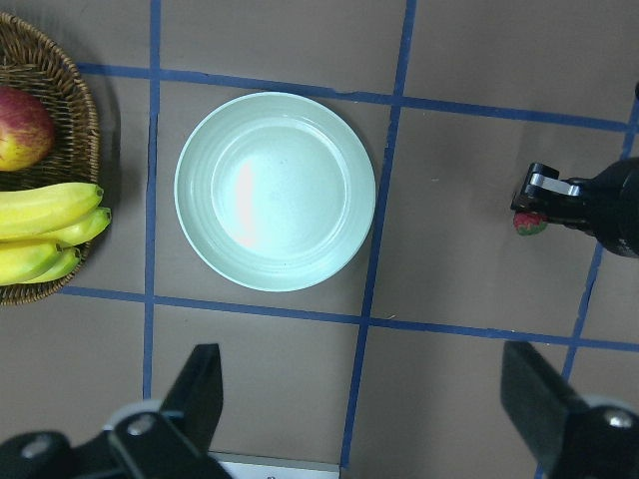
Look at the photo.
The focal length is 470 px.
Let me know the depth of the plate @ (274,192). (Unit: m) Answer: 0.472 metres, roughly.
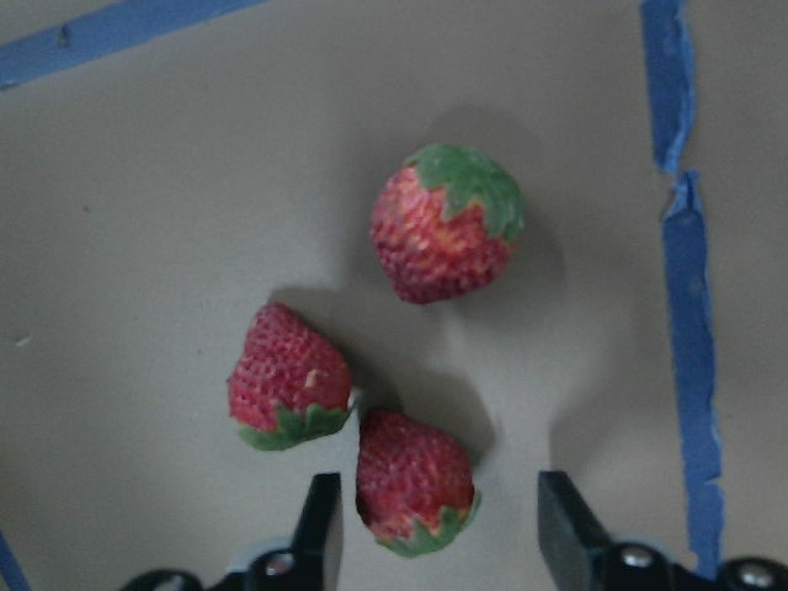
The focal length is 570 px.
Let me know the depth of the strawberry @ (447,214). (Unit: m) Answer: 0.114 metres, roughly.
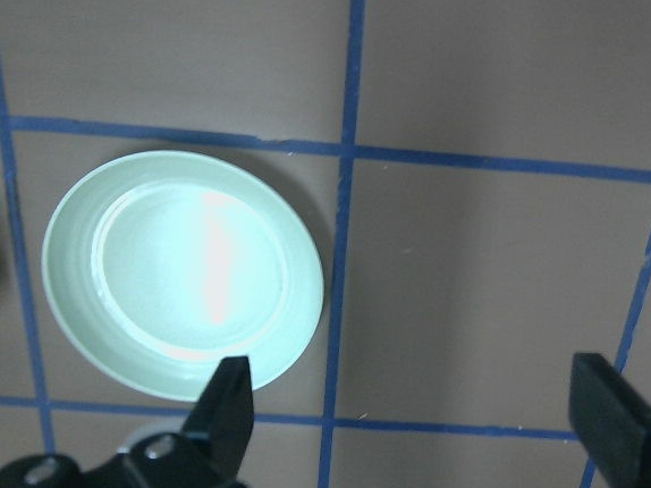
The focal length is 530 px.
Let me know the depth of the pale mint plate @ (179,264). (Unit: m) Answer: 0.396 metres, roughly.
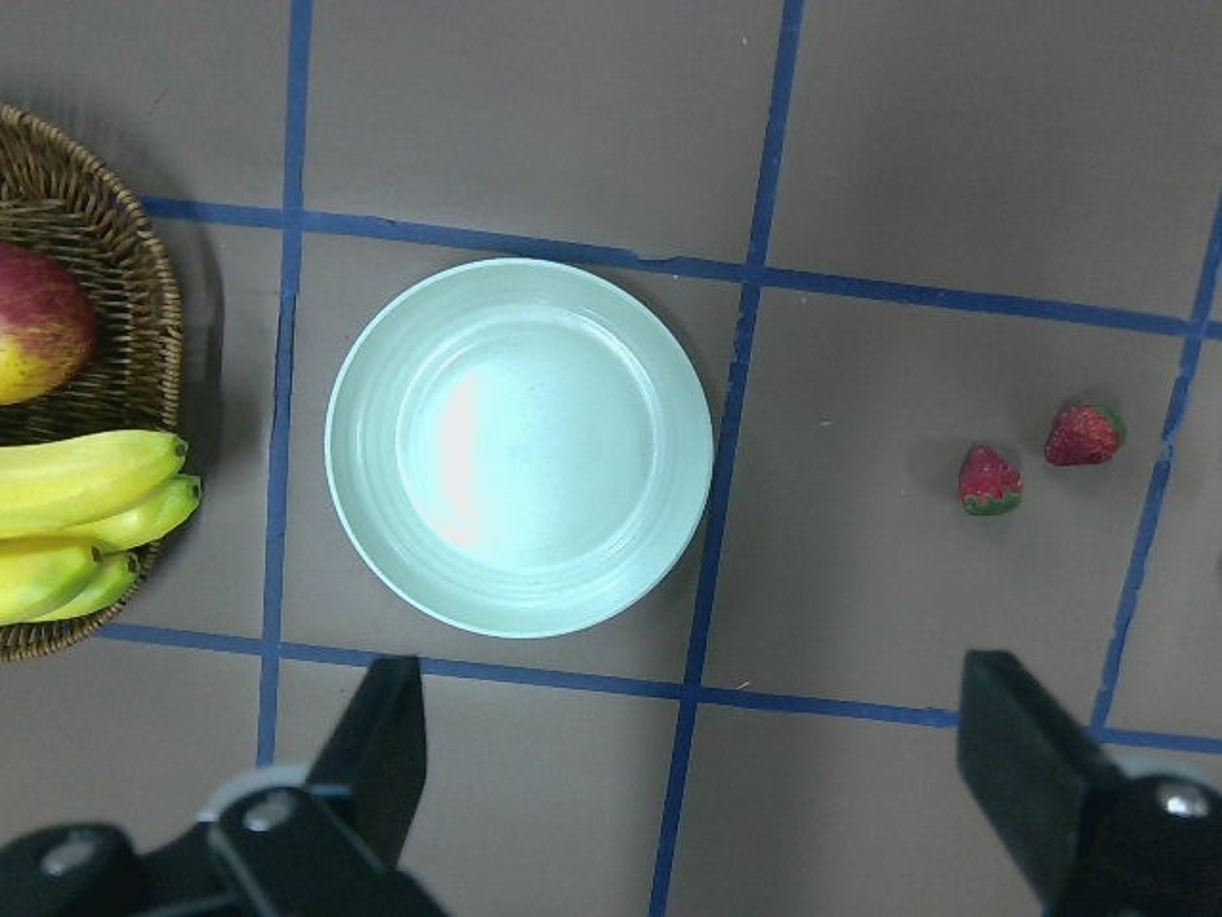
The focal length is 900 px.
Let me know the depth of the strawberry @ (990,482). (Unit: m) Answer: 0.460 metres, roughly.
